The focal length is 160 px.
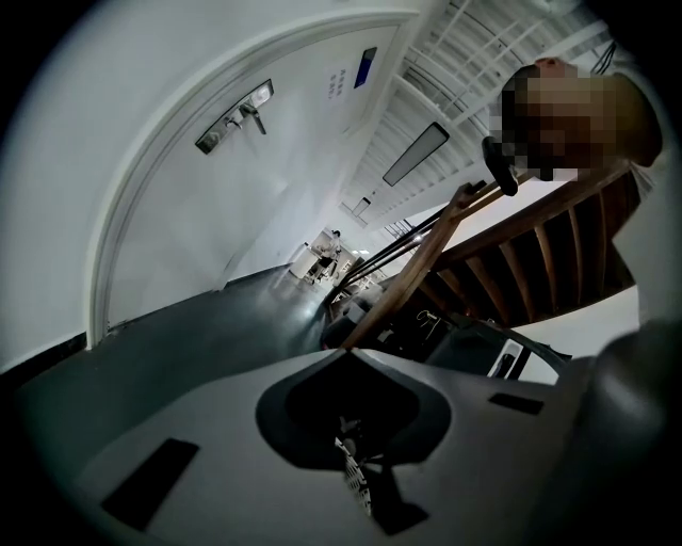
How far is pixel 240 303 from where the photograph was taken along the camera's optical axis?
4.289 ft

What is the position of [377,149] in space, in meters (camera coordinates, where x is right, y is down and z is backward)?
(0.508, -1.848, -2.056)

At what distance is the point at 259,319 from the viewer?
1340 millimetres

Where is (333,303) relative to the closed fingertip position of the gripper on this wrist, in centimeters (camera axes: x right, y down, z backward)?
(-23.6, 59.5, -314.5)

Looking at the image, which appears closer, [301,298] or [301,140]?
[301,140]

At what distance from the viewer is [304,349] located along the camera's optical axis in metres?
1.47

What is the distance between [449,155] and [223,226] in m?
2.28

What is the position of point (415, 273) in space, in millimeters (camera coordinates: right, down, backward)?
(607, 14, -1308)

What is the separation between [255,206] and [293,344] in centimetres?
122.3

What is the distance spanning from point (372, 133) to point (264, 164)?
74.10 inches

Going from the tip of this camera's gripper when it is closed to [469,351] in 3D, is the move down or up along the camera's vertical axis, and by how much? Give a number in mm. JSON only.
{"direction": "down", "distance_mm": 300}

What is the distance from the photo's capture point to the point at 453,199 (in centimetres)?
140.4

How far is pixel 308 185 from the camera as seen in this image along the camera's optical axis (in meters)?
1.46

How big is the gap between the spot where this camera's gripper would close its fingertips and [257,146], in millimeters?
856

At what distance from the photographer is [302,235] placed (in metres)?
3.03

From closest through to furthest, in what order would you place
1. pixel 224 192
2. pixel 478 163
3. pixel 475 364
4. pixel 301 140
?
pixel 475 364 → pixel 224 192 → pixel 301 140 → pixel 478 163

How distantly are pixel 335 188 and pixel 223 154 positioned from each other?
2.33 metres

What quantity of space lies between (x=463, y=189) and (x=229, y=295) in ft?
8.27

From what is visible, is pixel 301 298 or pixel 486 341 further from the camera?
pixel 301 298

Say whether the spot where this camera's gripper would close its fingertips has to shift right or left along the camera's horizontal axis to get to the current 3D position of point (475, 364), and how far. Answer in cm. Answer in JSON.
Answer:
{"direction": "right", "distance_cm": 54.6}

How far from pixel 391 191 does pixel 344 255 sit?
104.52 inches

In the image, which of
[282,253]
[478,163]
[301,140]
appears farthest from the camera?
[282,253]

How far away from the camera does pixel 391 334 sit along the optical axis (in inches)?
64.24

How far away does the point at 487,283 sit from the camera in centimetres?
113.8

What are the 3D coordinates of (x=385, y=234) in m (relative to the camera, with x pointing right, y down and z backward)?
(1.294, -1.194, -4.891)

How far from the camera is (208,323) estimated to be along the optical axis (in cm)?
82.4

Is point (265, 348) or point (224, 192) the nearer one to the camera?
point (224, 192)
